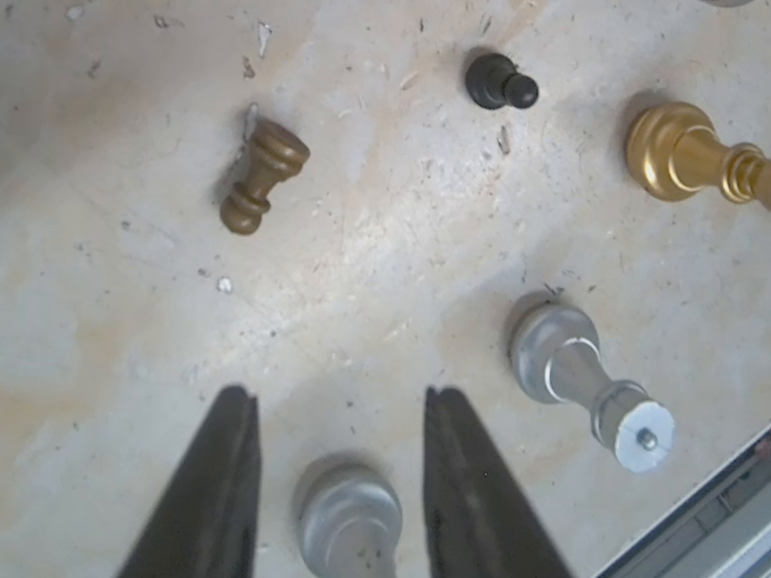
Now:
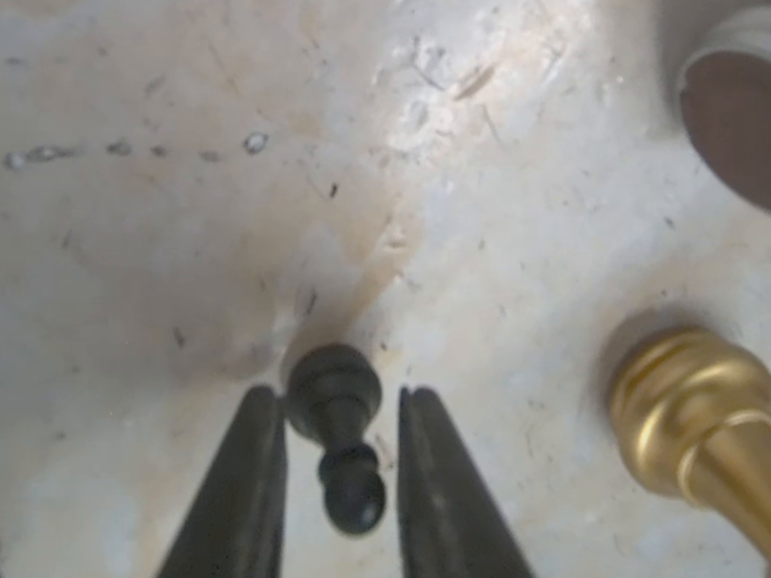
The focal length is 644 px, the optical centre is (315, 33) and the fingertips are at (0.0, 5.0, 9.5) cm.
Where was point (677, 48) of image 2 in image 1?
out of view
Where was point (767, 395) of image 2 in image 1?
[709, 129]
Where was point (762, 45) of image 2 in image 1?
out of view
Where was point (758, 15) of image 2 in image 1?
out of view
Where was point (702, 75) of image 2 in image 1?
out of view
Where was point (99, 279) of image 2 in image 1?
out of view
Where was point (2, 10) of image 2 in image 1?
out of view
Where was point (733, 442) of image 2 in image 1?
[690, 139]
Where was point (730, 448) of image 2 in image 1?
[689, 142]
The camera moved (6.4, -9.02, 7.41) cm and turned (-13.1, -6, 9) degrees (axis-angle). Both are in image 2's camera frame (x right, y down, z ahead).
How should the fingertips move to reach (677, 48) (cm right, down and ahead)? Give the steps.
Match in image 1: out of view, so can't triangulate
Estimated depth ≈ 9.7 cm
Right of the camera = (x − centre x) × depth / focal length = (677 − 315) × 9.7 / 644 = 5.5 cm
Down from the camera = (y − centre y) × depth / focal length = (48 − 33) × 9.7 / 644 = 0.2 cm
From the fingertips = (right, down, depth) − fingertips = (5.5, 0.2, 9.7) − (0.0, 5.0, 9.5) = (5.5, -4.8, 0.2) cm
Would closing now pinch that exact spot? no
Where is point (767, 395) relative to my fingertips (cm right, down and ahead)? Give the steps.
Match in image 1: (709, 129)
Lens distortion: small
With the camera's turn undone = (709, 129) rotated by (13.1, 6, -9) degrees = (809, -90)
Disparity in y = -90 − 395 = -485 px
Pixels from centre = -90 − 33 = -123 px
Depth = (focal length × move down − pixels from centre × move ahead) / disparity = (644 × (-9.02) − (-123) × 7.41) / (-485) = (-5808.88 − (-911.43)) / (-485) = -4897.45 / (-485) = 10.1 cm
Right of the camera ≈ 7.1 cm
Down from the camera ≈ 5.3 cm
From the fingertips = (right, down, depth) − fingertips = (7.1, 5.3, 10.1) − (0.0, 5.0, 9.5) = (7.1, 0.3, 0.6) cm
Would closing now pinch that exact spot? no
